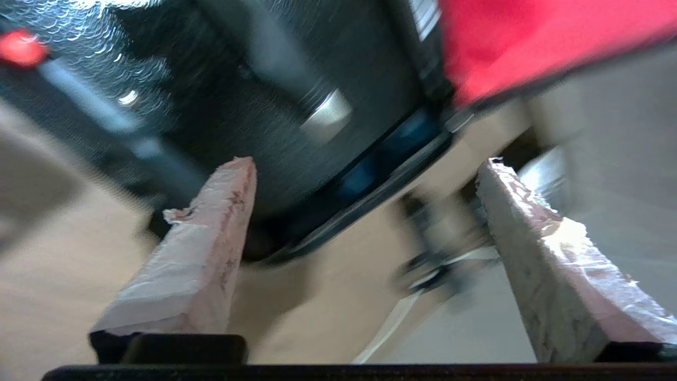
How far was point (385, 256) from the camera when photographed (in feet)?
1.85

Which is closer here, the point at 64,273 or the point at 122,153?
the point at 122,153

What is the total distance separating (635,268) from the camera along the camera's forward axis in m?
0.52

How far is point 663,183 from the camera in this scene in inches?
15.79

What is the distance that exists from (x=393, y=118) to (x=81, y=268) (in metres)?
0.36

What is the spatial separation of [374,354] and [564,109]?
1.799 feet

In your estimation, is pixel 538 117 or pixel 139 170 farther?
pixel 538 117

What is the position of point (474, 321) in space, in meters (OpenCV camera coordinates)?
(0.252, 0.239, 0.622)

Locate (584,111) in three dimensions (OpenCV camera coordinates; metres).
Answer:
(0.307, -0.100, 0.418)

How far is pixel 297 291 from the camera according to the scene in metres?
0.51

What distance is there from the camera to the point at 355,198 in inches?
10.17

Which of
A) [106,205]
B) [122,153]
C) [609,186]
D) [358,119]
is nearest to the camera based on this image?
[122,153]

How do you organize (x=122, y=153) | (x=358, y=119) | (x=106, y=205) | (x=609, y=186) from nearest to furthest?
(x=122, y=153)
(x=358, y=119)
(x=106, y=205)
(x=609, y=186)

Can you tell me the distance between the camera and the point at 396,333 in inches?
26.84

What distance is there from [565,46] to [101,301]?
512 millimetres

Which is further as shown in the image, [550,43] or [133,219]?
[133,219]

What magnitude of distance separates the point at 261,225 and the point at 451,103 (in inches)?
6.81

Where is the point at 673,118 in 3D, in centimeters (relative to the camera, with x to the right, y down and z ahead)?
(33.7, -7.3, 33.5)

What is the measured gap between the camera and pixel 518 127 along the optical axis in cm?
53.0

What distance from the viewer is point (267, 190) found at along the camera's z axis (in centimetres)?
25.0

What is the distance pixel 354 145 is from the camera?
25.8 cm

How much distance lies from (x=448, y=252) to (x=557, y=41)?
0.44 m

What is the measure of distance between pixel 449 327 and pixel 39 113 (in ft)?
2.20
